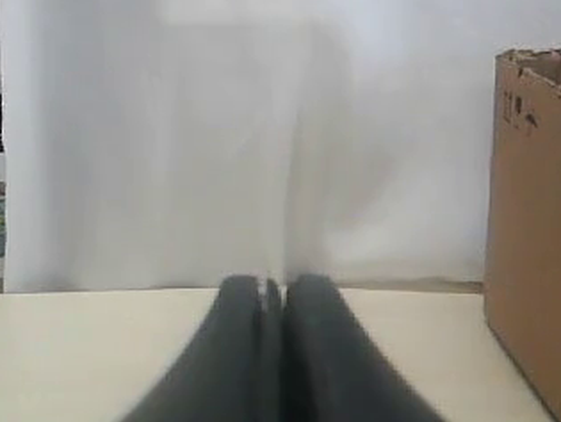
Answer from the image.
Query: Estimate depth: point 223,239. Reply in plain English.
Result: The camera is separated from point 223,239 by 70.3 cm.
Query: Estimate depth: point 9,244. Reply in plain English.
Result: The camera is separated from point 9,244 by 70.4 cm.
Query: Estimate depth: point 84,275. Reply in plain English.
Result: The camera is separated from point 84,275 by 71.2 cm.
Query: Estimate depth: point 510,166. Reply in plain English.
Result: The camera is separated from point 510,166 by 55.5 cm.
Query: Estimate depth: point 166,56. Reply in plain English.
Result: The camera is separated from point 166,56 by 64.2 cm.
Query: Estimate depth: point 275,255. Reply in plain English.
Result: The camera is separated from point 275,255 by 71.0 cm.
